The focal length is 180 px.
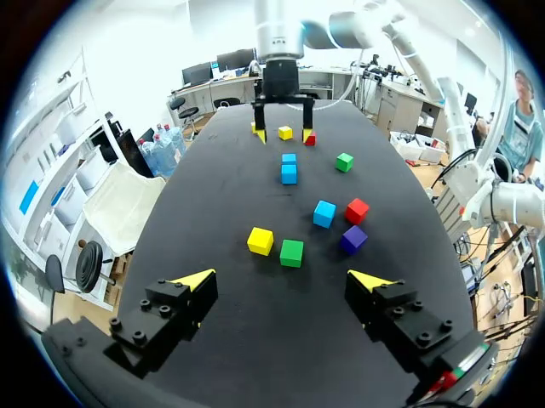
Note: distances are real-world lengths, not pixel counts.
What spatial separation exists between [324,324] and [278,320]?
0.06 metres

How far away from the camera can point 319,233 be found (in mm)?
297

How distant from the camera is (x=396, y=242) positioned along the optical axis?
26.9cm

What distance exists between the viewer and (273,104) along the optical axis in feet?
2.48

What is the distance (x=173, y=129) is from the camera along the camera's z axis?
1710 mm

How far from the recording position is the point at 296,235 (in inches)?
11.74

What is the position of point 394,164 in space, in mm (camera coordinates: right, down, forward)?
(315, -120, 414)

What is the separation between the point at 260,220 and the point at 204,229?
10.8 centimetres

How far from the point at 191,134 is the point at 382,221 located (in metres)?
2.79

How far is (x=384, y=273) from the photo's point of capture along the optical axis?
237 mm

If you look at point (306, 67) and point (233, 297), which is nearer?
point (233, 297)

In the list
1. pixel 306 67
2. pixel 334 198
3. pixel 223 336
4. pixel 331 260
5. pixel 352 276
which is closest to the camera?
pixel 352 276

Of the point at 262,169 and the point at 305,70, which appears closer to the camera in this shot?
the point at 262,169

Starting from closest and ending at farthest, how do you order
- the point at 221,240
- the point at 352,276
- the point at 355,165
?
the point at 352,276 < the point at 221,240 < the point at 355,165

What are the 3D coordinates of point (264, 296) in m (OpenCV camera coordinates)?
(-0.023, 0.127, 0.234)

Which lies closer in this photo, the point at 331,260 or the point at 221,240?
the point at 331,260

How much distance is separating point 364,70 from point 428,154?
55.17 inches

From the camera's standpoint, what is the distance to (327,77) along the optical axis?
2.31m

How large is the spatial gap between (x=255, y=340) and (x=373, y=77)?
8.892 feet

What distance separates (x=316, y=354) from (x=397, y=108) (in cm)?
221.4

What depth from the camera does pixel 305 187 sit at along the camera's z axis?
37.2 centimetres

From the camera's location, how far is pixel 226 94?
8.651 feet

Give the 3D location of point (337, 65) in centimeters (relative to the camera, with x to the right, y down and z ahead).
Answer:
(91.0, -228.8, 207.9)
